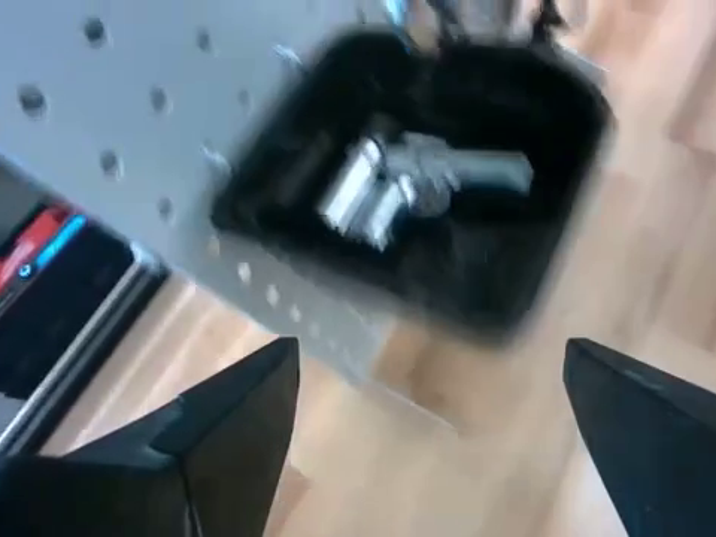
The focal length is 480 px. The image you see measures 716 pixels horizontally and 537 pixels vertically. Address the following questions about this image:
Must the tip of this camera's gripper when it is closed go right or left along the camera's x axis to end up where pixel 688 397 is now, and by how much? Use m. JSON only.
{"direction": "right", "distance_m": 0.034}

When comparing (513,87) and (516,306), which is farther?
(513,87)

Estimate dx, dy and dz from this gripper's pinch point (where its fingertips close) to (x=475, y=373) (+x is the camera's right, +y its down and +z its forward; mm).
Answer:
(66, 55, 229)

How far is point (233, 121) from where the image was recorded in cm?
17.4

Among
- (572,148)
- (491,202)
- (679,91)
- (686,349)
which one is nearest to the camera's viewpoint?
(572,148)

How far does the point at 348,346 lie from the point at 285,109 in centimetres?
16.6

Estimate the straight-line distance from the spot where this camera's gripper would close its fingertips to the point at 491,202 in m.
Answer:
0.093

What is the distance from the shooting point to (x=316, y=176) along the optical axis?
0.194m

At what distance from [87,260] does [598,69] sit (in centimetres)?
112.3

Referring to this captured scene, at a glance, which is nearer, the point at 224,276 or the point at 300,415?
the point at 224,276

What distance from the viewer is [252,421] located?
0.260 feet

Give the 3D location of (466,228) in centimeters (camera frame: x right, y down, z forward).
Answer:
(4.1, -1.5, 18.1)

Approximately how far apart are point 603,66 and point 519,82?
0.313 m

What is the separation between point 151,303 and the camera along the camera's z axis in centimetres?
43.1

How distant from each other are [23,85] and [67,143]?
16mm

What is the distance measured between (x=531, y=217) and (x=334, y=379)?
23.2 cm

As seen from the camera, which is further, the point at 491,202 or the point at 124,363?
the point at 124,363

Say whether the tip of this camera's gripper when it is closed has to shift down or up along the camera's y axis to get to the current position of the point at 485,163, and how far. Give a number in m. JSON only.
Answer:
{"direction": "up", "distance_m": 0.060}

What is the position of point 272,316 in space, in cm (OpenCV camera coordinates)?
(-4.0, 2.3, 23.3)

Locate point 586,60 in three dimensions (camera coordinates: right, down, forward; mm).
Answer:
(205, -186, 418)

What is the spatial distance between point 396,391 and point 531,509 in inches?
4.56

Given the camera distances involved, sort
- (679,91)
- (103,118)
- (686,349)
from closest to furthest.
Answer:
(103,118) → (686,349) → (679,91)

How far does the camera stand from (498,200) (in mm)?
181

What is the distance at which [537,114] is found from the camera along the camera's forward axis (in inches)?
6.62

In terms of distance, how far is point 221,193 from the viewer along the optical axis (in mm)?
175

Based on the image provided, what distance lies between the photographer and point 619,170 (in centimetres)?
37.0

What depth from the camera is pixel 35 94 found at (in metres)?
0.122
